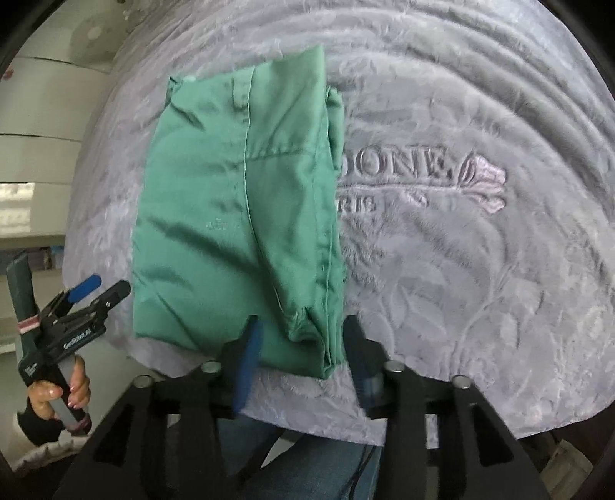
| greater camera distance (the flower motif @ <485, 184>, point <381, 437>) | point <381, 437> |
| est. distance point <437, 321> to the flower motif @ <485, 184> | 0.109 m |
| point <321, 280> observed depth | 0.152 m |
| depth reading for point <327, 406> | 0.171 m |
| point <494, 179> depth value | 0.127 m |
